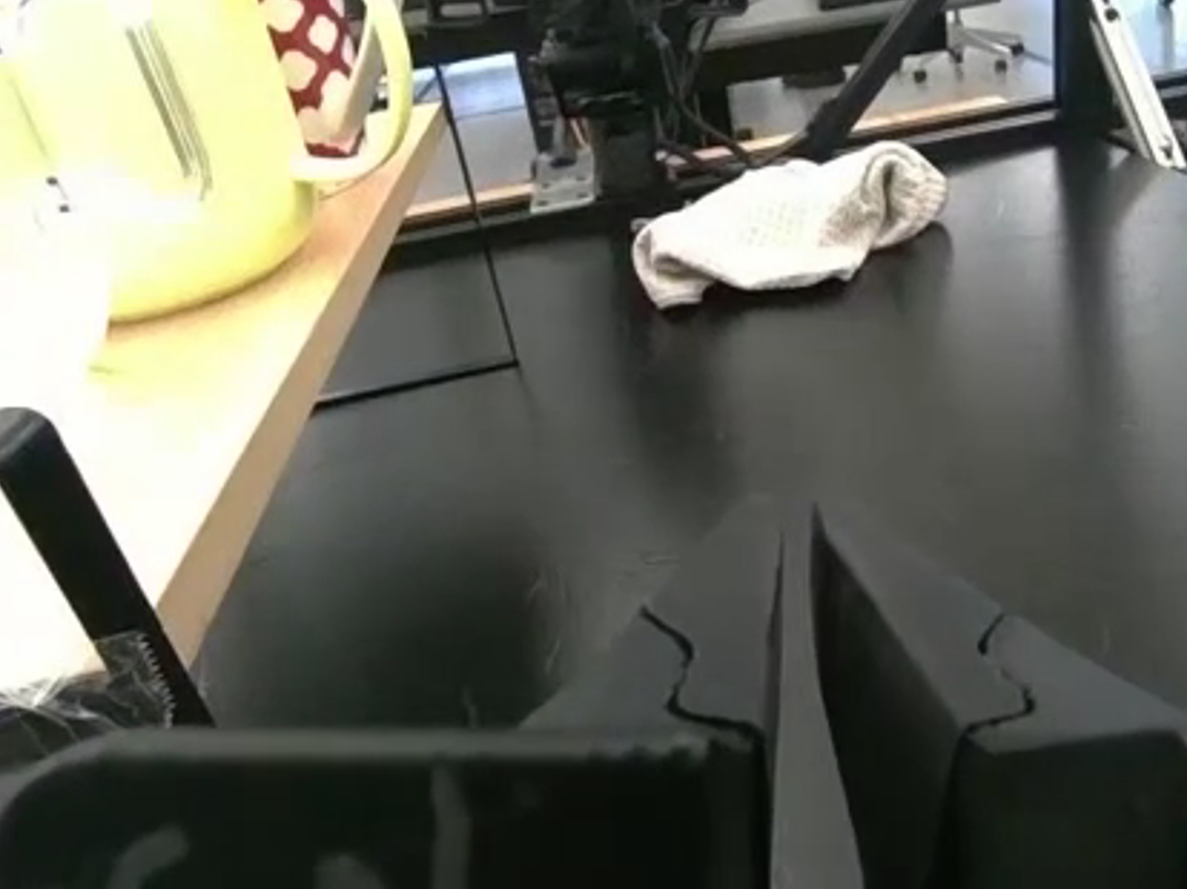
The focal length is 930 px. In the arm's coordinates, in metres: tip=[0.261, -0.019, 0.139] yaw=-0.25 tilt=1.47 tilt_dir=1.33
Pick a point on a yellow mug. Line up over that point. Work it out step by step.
Yellow mug: at (50, 27)
Going straight down, the gripper lands: below the picture
Error right in the picture: about -0.107 m
Error up in the picture: about 0.066 m
Picture right, in the arm's axes = (cos(yaw), sin(yaw)) = (cos(-0.25), sin(-0.25)) = (0.969, -0.247)
Picture up, in the arm's axes = (-sin(yaw), cos(yaw)) = (0.247, 0.969)
Move = error right * picture right + error up * picture up = -0.107 * (0.969, -0.247) + 0.066 * (0.247, 0.969) = (-0.087, 0.090) m
Target = tip + move = (0.261, -0.019) + (-0.087, 0.090) = (0.174, 0.071) m
Length of the move = sqrt((-0.087)^2 + 0.090^2) = 0.125 m
Lined up already (within 0.02 m)? 0.125 >= 0.02, so no
